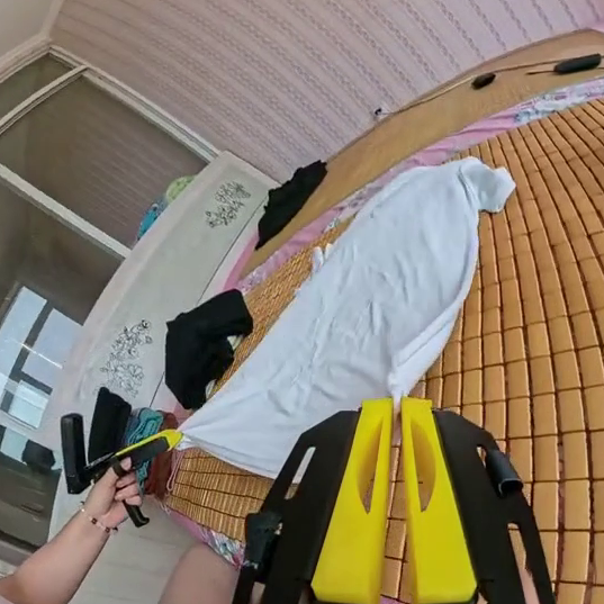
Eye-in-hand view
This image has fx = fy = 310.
Pixel (279, 176) — depth in mm?

Around 2174 millimeters

What is the true 3D distance from pixel (543, 368) to pixel (279, 176) in mm?

Around 2190 millimeters

quick check: pixel (585, 233) or pixel (543, 368) closer to cam?

Pixel (543, 368)

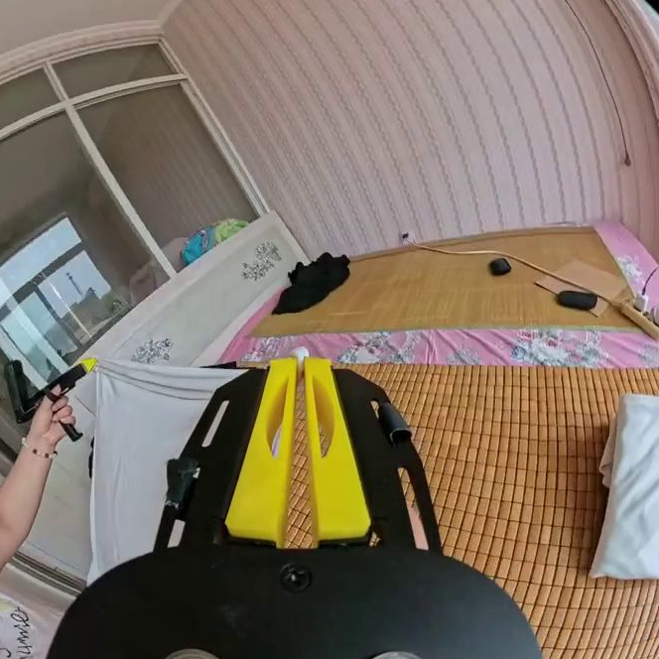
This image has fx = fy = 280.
Pixel (204, 322) — depth in mm?

Around 1531 millimeters

What is the true 3D distance from pixel (166, 327) to pixel (361, 265) in mm?

Around 1285 millimeters

quick check: pixel (174, 160) or pixel (166, 327) closer to cam?

Pixel (166, 327)

